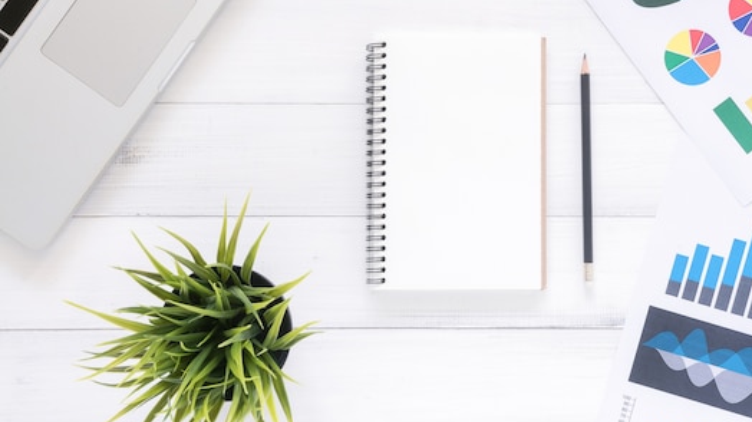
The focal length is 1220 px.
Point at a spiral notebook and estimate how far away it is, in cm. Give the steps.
Position in the image: (458, 161)
Edge pixels: (455, 287), (458, 32)
Size in the image = √((458 − 455)² + (287 − 32)²) = 255 px
Physical size ≈ 20.9 cm
Depth = focal length × physical size / size in the image = 1220 × 20.9 / 255 = 100.0 cm
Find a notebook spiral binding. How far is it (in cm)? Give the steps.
Position in the image: (376, 164)
Edge pixels: (376, 43), (376, 282)
Size in the image = 282 − 43 = 239 px
Physical size ≈ 19.5 cm
Depth = focal length × physical size / size in the image = 1220 × 19.5 / 239 = 99.5 cm
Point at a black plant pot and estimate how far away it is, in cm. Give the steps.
Position in the image: (284, 323)
Edge pixels: (230, 399), (270, 280)
Size in the image = √((270 − 230)² + (399 − 280)²) = 126 px
Physical size ≈ 9.9 cm
Depth = focal length × physical size / size in the image = 1220 × 9.9 / 126 = 95.9 cm
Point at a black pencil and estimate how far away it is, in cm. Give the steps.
Position in the image: (586, 170)
Edge pixels: (583, 58), (589, 279)
Size in the image = √((589 − 583)² + (279 − 58)²) = 221 px
Physical size ≈ 18.2 cm
Depth = focal length × physical size / size in the image = 1220 × 18.2 / 221 = 100.5 cm
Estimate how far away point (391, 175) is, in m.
0.997
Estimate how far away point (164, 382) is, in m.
0.899
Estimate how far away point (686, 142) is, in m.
1.017
